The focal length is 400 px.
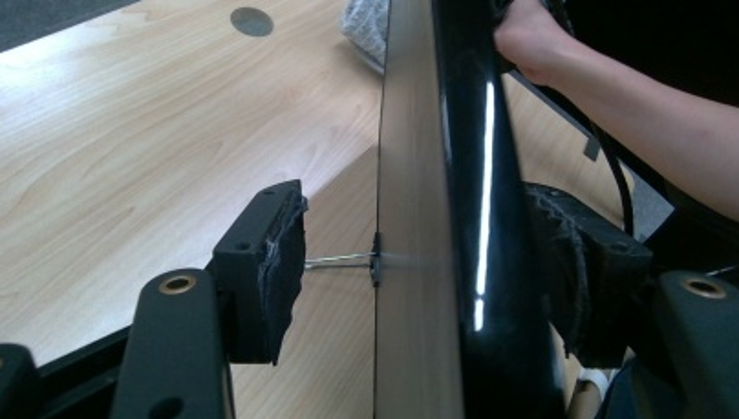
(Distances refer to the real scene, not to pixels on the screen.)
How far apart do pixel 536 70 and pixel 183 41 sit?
0.372 metres

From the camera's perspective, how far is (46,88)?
34.5cm

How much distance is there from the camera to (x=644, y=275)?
0.236 feet

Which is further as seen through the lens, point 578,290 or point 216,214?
point 216,214

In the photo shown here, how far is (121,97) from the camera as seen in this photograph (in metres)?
0.364

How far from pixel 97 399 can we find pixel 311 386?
27.0 cm

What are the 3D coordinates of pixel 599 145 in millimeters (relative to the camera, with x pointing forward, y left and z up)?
(585, -341, 95)

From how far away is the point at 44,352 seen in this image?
0.864 ft

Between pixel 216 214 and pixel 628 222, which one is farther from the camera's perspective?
pixel 628 222

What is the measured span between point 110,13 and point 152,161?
18.5 cm

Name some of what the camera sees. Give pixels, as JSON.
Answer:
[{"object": "board", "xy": [476, 169]}]

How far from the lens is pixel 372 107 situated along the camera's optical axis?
1.524ft

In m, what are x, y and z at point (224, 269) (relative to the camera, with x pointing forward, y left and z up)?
(0.074, 0.027, -0.011)

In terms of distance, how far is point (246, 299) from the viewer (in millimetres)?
75

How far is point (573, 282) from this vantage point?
0.255 feet

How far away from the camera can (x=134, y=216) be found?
32.1 cm

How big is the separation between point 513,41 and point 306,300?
12.85 inches

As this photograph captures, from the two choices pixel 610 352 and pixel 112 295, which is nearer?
pixel 610 352
